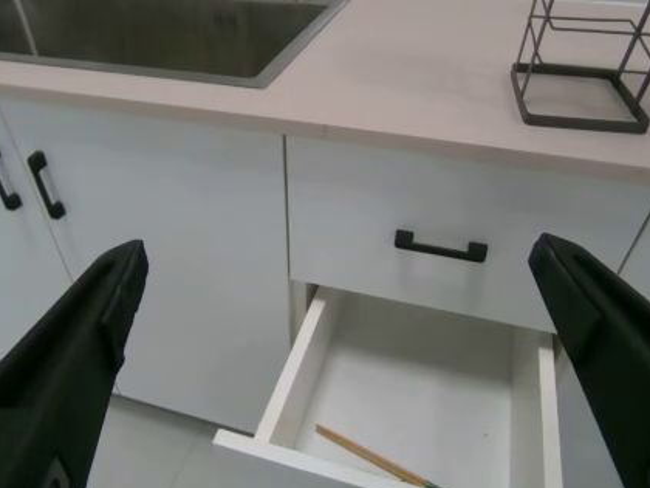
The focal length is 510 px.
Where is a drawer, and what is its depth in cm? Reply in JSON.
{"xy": [426, 380], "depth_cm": 77.8}
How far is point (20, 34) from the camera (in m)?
1.001
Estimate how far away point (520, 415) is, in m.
0.684
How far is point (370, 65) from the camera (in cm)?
65.3
